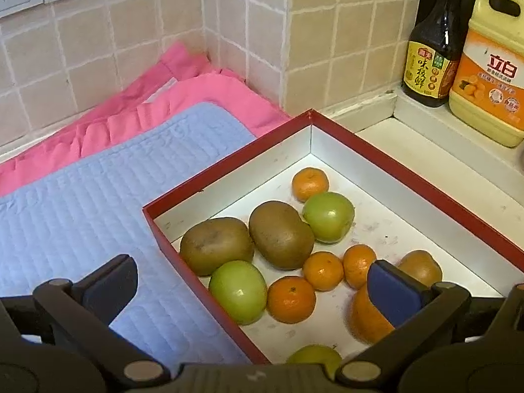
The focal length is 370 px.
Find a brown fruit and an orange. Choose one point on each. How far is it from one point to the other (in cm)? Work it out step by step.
Brown fruit: pixel (420, 266), depth ~ 29.9 cm
Orange: pixel (290, 297), depth ~ 30.0 cm
Difference in the image plane ~ 11.8 cm
Depth difference = 30.0 - 29.9 = 0.1 cm
Straight-line distance = sqrt(difference in the image plane**2 + depth difference**2) = sqrt(11.8**2 + 0.1**2) = 11.8 cm
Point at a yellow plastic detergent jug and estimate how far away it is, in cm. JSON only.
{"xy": [508, 61], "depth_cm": 42.1}
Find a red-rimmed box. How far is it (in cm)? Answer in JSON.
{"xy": [403, 214], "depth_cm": 38.0}
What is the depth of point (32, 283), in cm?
32.9
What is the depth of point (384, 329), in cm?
26.4
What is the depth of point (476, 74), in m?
0.47
